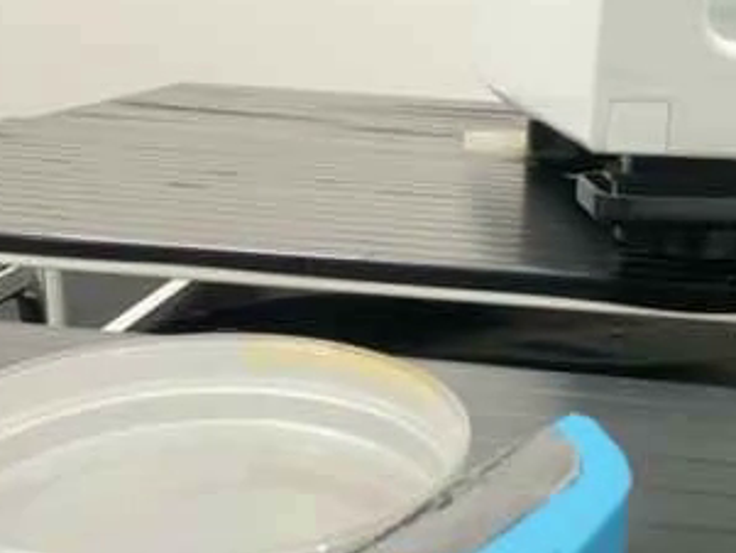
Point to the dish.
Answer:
(179, 463)

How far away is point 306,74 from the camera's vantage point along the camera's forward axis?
933 millimetres

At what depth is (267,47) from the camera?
0.933m

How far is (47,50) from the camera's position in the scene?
0.973 meters

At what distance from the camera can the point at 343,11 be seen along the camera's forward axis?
2.992ft

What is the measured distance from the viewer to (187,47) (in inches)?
37.30
